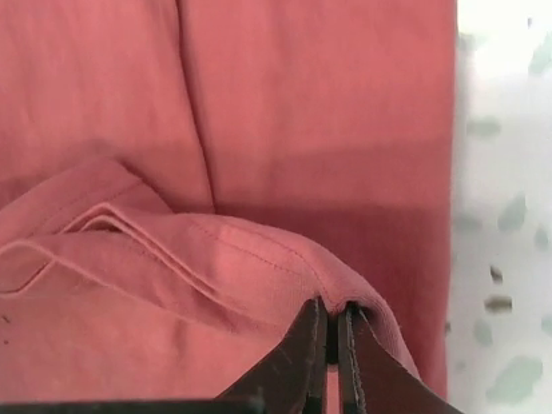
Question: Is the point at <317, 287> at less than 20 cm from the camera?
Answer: yes

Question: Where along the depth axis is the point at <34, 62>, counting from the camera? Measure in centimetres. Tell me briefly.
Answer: Estimated at 24.3 cm.

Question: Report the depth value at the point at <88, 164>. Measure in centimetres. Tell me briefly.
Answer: Its depth is about 21.7 cm.

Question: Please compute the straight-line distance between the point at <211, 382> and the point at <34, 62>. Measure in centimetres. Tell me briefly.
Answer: About 15.6 cm apart.

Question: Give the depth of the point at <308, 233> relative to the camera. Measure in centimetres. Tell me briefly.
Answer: 20.7 cm.

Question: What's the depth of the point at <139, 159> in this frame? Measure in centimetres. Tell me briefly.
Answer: That's 23.0 cm.

